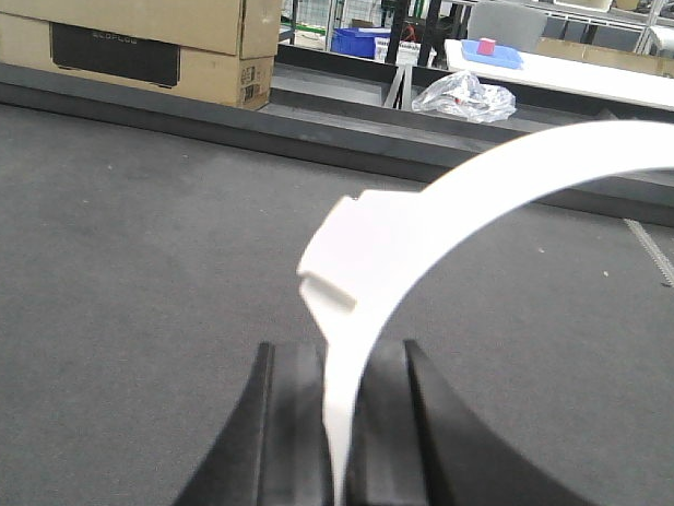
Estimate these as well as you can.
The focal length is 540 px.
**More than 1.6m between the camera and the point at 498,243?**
nope

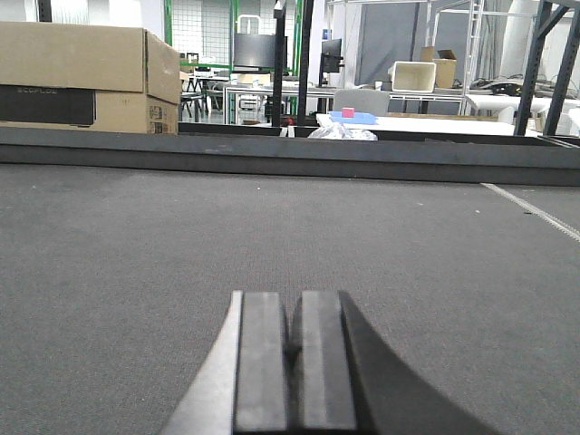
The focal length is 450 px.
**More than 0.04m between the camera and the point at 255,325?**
yep

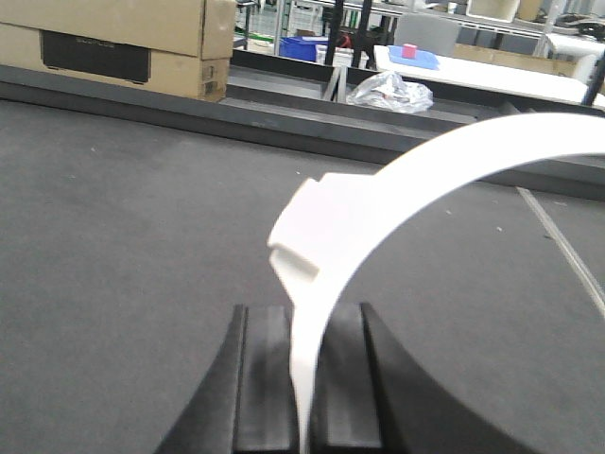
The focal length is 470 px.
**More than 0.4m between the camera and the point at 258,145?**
yep

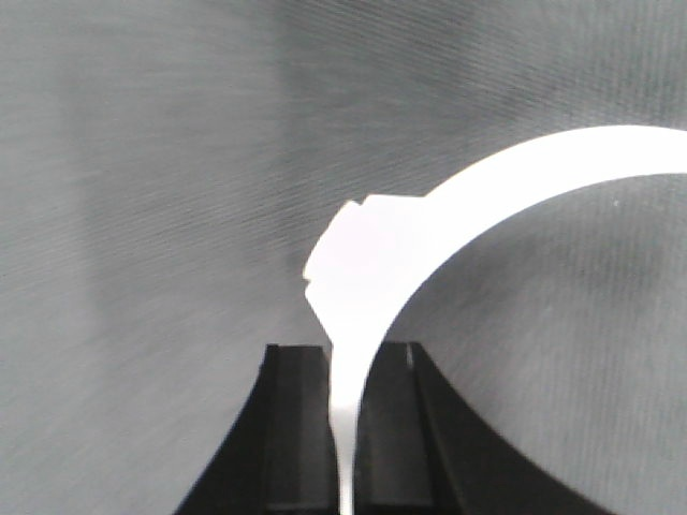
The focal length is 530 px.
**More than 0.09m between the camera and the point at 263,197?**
yep

